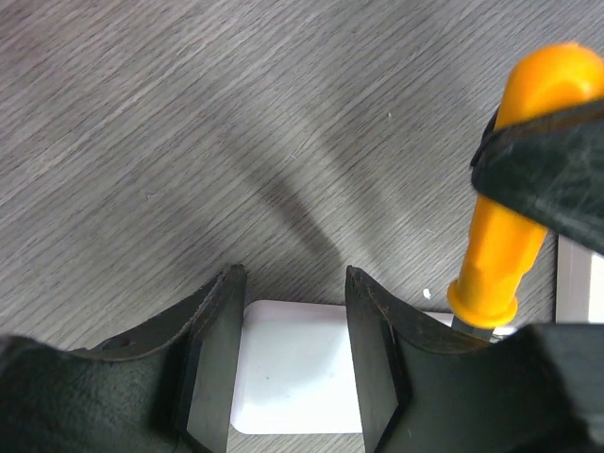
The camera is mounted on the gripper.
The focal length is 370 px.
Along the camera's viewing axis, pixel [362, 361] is 0.11 metres out.
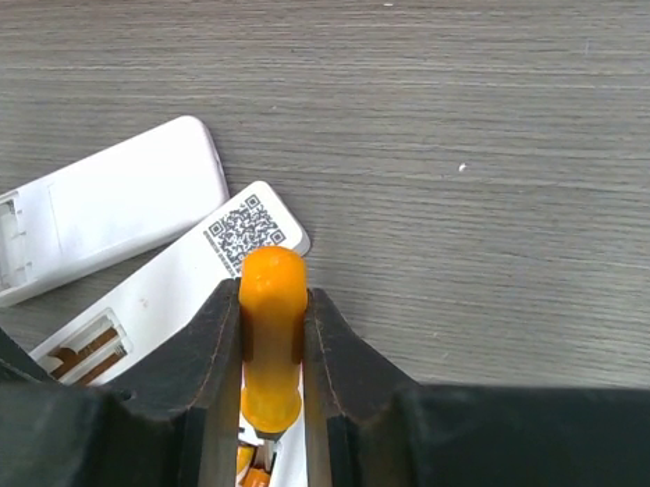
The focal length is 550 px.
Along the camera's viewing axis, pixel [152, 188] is 0.24 metres out.
